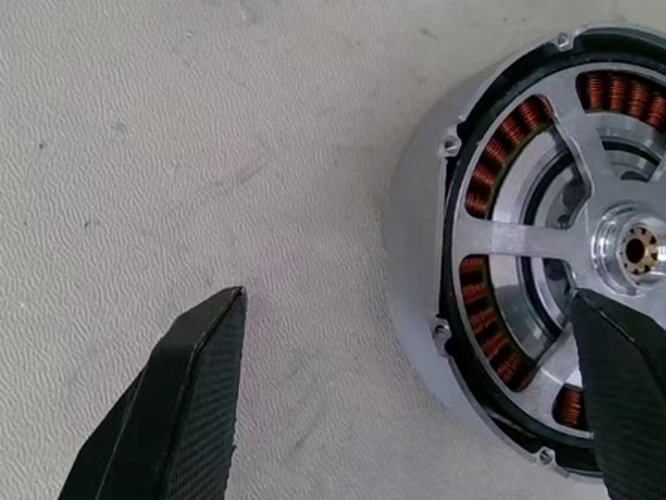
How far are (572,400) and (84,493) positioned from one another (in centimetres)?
8.8

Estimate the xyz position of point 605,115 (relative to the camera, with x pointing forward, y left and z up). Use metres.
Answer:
(0.119, -0.056, 0.028)

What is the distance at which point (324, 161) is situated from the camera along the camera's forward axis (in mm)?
127

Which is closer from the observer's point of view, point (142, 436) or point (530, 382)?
point (142, 436)

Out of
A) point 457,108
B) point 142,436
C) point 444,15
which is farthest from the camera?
point 444,15

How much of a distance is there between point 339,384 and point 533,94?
0.07 meters

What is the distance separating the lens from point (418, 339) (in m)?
0.11

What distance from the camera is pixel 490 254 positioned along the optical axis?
0.359 ft

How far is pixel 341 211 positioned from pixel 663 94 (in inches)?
2.90

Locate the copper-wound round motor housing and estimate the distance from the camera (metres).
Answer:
(430,321), 0.103 metres

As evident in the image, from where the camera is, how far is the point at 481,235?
0.355 feet

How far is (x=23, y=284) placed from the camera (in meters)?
0.11

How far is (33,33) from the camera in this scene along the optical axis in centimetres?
11.0

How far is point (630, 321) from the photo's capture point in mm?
88

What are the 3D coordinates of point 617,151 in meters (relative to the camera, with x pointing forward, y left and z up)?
(0.120, -0.059, 0.021)

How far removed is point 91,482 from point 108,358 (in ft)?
0.17

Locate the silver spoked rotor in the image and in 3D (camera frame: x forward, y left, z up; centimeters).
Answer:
[615, 255], at (11.1, -5.4, -0.1)

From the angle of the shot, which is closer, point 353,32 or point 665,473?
point 665,473

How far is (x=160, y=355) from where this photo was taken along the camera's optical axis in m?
0.08
